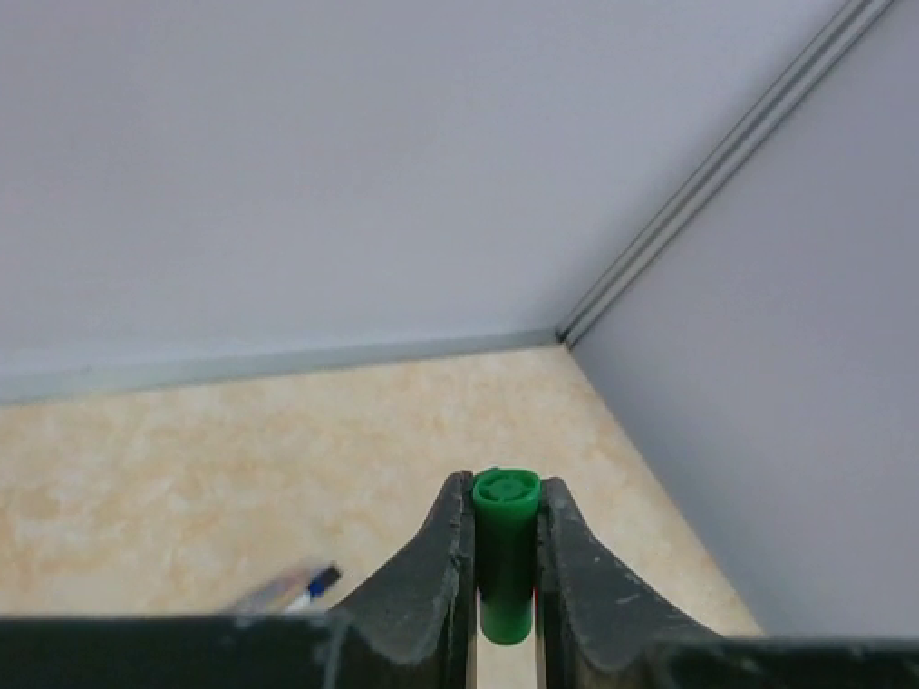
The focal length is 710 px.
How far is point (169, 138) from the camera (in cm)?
42.7
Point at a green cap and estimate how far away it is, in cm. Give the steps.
Pixel: (506, 557)
Edge pixels: (507, 468), (507, 644)
Apparent size = 644 - 468 = 176 px
Physical size ≈ 3.4 cm
Depth = focal length · physical size / apparent size = 710 · 3.4 / 176 = 13.7 cm
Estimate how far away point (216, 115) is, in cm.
43.1
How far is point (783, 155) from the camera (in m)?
0.789
